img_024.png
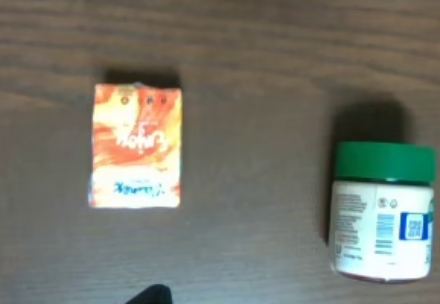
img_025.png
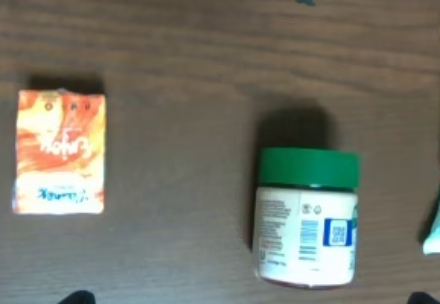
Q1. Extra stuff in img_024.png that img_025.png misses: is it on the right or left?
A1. Left

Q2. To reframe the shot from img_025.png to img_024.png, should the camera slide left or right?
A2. Left

